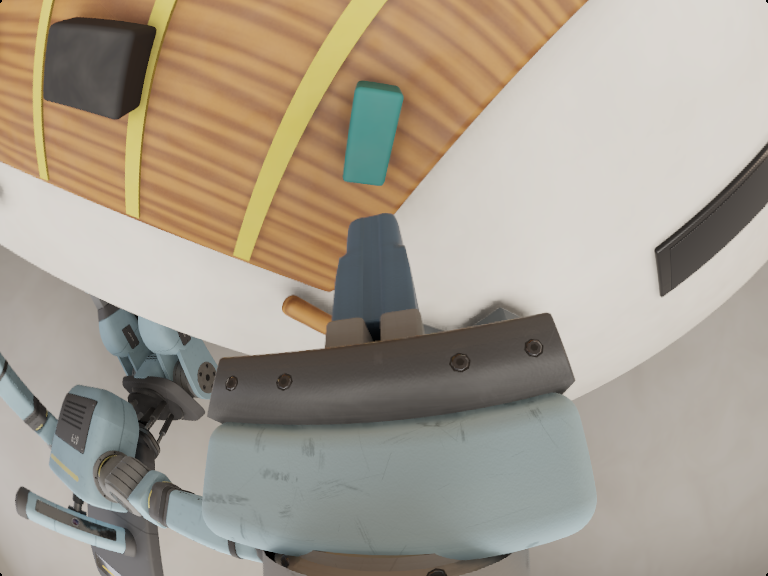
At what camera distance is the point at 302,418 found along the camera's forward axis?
60mm

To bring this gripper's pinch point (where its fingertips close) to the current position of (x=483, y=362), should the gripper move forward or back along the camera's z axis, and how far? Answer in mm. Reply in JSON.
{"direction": "back", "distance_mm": 70}

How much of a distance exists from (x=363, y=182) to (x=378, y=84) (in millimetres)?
61

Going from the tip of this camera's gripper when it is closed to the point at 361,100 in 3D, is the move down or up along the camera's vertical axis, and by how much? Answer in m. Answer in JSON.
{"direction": "up", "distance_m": 0.078}

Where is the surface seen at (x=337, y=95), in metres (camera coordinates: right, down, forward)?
(-0.028, -0.116, 0.146)

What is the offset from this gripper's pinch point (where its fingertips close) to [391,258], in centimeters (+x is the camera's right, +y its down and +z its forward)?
(0.4, 0.8, -3.4)

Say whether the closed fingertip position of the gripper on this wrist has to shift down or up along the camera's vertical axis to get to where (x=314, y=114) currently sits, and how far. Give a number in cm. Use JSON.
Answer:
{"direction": "up", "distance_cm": 9.0}

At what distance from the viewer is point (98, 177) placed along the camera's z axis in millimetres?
152

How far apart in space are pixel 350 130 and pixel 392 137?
0.077ft

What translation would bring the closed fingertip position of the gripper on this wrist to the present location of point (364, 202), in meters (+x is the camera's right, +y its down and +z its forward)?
(-0.013, -0.046, 0.079)

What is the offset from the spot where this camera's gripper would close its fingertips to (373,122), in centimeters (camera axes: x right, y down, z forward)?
(-0.4, -7.0, 0.7)

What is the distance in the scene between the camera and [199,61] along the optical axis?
112 millimetres

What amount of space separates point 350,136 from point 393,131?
0.078ft

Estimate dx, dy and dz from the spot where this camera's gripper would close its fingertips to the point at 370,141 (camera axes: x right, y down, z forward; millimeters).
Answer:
(-6, -63, 15)

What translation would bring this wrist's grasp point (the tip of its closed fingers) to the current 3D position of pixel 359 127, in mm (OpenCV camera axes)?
(-12, -68, 8)

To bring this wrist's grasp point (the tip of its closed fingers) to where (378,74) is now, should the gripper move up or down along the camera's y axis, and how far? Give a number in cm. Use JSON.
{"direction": "up", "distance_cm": 10.7}

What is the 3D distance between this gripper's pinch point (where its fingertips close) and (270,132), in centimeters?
11.5

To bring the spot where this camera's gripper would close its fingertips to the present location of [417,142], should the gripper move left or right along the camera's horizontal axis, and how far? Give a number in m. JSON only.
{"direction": "right", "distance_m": 0.023}

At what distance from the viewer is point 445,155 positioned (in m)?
0.202

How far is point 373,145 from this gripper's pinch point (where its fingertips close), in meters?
0.064
